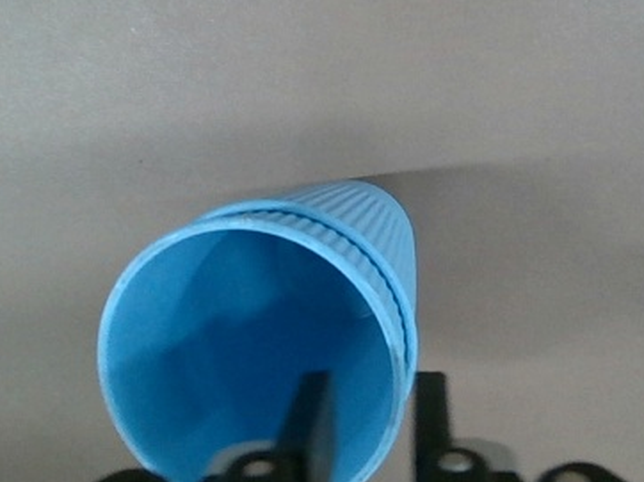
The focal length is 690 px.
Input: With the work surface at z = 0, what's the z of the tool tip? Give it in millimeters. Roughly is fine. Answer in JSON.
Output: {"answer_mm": 135}
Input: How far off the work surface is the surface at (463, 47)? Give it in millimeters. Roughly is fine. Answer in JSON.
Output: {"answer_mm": 0}
